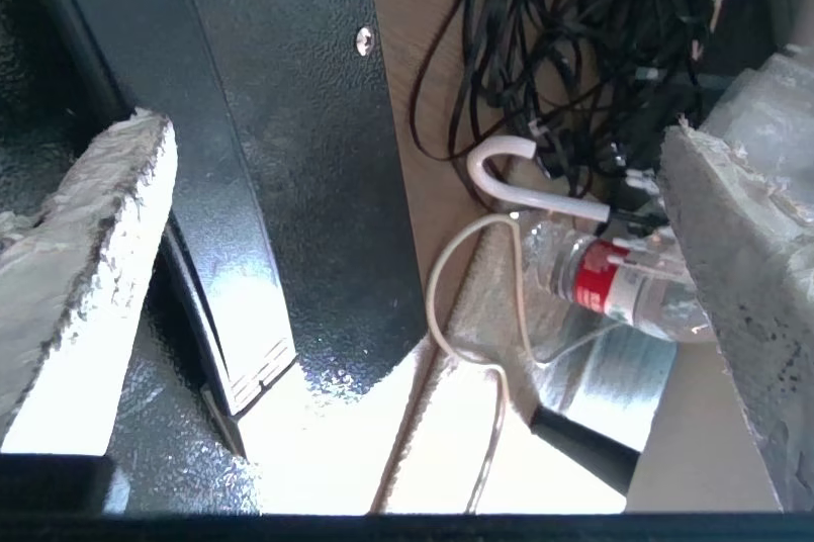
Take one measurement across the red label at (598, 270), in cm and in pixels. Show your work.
Real size ≈ 6.0 cm
Edge pixels: (585, 306), (609, 241)
Size in the image = √((609 - 585)² + (306 - 241)²) = 69 px
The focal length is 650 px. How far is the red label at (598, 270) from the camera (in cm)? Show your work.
Distance from the camera = focal length × real size / size in the image = 650 × 6.0 / 69 = 56.5 cm
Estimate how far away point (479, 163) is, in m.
0.485
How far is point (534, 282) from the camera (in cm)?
63.7
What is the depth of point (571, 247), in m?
0.592
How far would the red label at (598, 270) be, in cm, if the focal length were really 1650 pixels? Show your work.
Distance from the camera = focal length × real size / size in the image = 1650 × 6.0 / 69 = 143.5 cm
